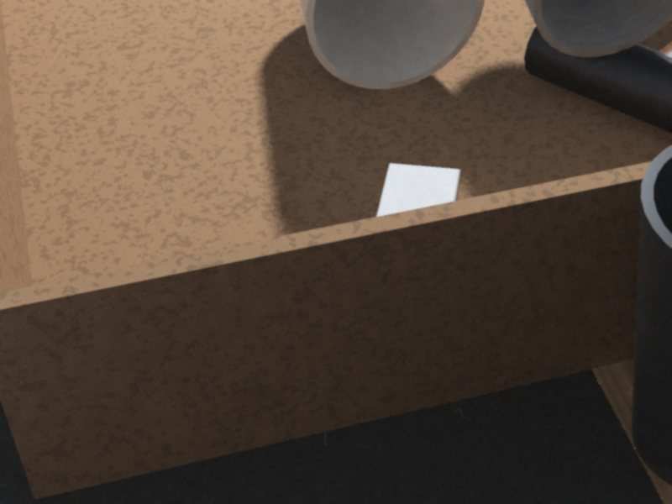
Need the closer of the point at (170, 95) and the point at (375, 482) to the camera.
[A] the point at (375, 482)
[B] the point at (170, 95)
[A] the point at (375, 482)

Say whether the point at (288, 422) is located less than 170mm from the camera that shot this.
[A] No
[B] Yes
[A] No

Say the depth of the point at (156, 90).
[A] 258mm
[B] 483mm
[B] 483mm

